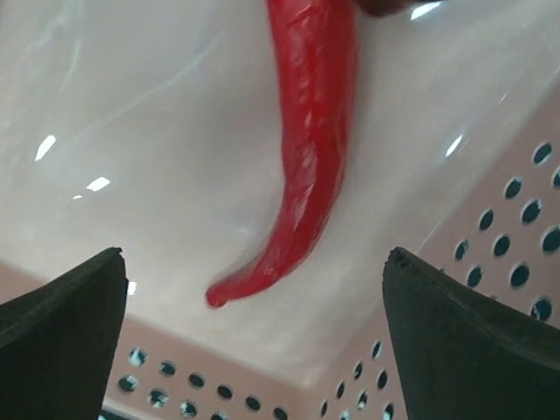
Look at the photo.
Out of point 552,171 and point 373,260, which is closer in? Answer: Point 552,171.
What depth does the camera see point 272,355 at? Answer: 25.4 cm.
Camera distance of point 301,69? Answer: 15.4 cm.
Range to point 493,70? Answer: 17.7 cm.
